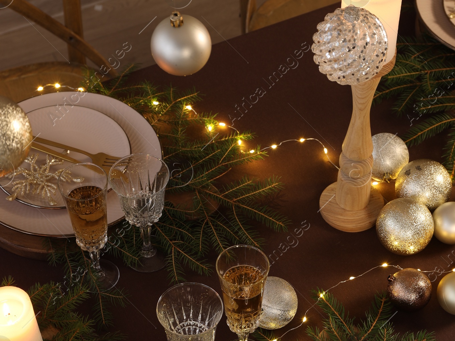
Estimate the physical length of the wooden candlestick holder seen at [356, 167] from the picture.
24.9 centimetres
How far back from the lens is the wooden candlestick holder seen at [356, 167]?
146.5 centimetres
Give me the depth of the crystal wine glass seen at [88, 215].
135.1 centimetres
